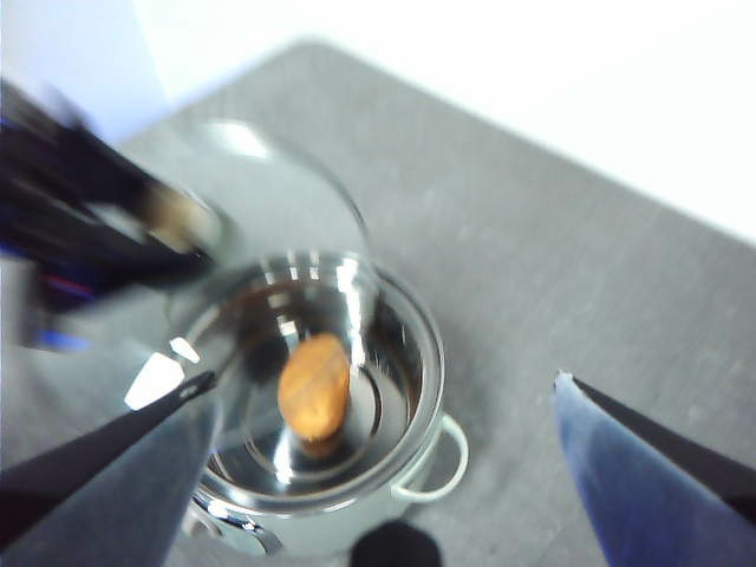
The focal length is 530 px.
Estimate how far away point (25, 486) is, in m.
0.07
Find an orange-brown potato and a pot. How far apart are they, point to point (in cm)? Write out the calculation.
Orange-brown potato: at (315, 385), depth ≈ 46.4 cm
Pot: at (414, 474), depth ≈ 40.4 cm
Gap across the image ≈ 9.9 cm
Depth gap = 46.4 − 40.4 = 6.0 cm
Straight-line distance = √(gap across the image² + depth gap²) = √(9.9² + 6.0²) = 11.6 cm
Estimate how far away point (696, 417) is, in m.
0.55
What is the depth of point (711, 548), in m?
0.08
